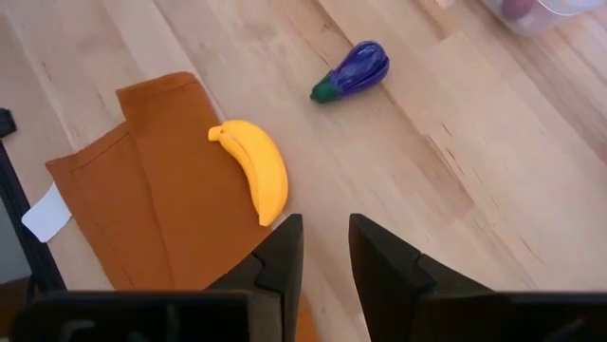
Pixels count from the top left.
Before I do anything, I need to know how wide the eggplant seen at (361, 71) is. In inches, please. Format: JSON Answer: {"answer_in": 1}
